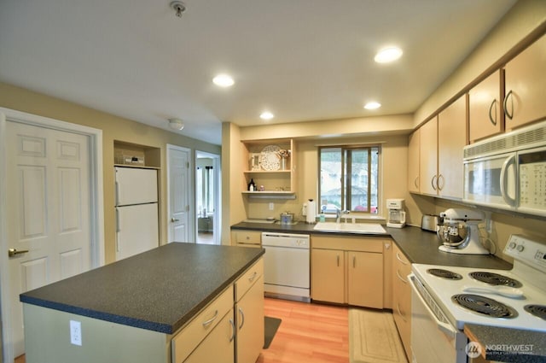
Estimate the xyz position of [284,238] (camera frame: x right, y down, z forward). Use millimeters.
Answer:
(144, 717, 2932)

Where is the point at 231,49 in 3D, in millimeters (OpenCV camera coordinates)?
(-253, -809, 1430)

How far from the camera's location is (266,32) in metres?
1.27

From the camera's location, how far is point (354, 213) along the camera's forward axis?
3.35 meters

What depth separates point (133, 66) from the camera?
1.64m

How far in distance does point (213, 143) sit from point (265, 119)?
7.52 ft

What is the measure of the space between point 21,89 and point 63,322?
2.10m

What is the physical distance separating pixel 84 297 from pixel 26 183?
168 cm

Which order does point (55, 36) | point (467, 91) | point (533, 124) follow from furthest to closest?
1. point (467, 91)
2. point (55, 36)
3. point (533, 124)

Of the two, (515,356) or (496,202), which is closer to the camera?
(515,356)

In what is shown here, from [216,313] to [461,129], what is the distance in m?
2.05

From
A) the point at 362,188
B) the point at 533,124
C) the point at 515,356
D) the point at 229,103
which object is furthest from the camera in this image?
the point at 362,188

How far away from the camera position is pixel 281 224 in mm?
3295

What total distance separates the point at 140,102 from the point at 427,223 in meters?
3.44

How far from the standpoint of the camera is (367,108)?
263cm

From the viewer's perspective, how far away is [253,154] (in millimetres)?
3627

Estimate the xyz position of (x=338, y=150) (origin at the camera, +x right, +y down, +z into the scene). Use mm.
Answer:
(953, -448, 3412)

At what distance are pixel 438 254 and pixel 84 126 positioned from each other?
360 cm

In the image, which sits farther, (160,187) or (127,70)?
(160,187)

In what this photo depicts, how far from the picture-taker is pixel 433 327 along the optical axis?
3.99 ft

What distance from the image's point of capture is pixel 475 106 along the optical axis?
1506mm

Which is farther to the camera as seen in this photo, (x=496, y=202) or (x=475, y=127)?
(x=475, y=127)

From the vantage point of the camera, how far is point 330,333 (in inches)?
91.5
